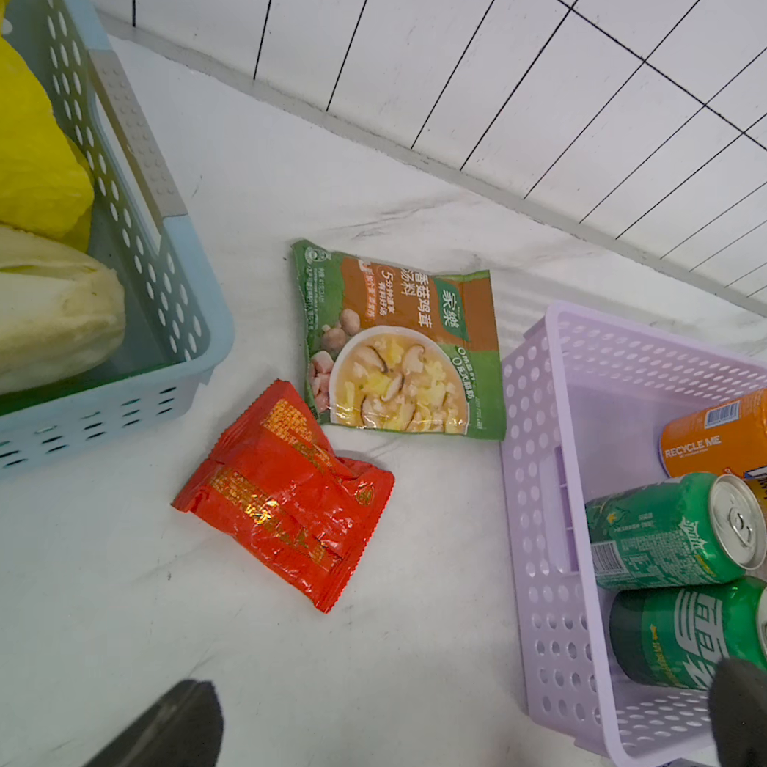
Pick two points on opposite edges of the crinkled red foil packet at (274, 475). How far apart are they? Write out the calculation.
Actual size ~ 9.8 cm
Edges: (220, 437), (367, 541)
Apparent size = sqrt((367 - 220)**2 + (541 - 437)**2) = 180 px
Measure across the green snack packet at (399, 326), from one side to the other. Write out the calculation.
Actual size ~ 11.3 cm
Edges: (390, 430), (405, 268)
Apparent size = sqrt((405 - 390)**2 + (430 - 268)**2) = 163 px
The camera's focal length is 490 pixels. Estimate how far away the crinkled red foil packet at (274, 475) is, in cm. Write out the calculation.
Distance from the camera = focal length * actual size / apparent size = 490 * 9.8 / 180 = 26.7 cm
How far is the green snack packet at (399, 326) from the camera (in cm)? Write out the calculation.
Distance from the camera = focal length * actual size / apparent size = 490 * 11.3 / 163 = 34.0 cm
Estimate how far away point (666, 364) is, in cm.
41.0
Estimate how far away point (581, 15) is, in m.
0.348
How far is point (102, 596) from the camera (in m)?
0.230
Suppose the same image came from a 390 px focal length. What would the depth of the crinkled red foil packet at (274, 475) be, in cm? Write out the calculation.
Distance from the camera = focal length * actual size / apparent size = 390 * 9.8 / 180 = 21.2 cm
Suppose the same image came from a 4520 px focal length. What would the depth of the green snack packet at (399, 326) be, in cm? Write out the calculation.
Distance from the camera = focal length * actual size / apparent size = 4520 * 11.3 / 163 = 313.3 cm
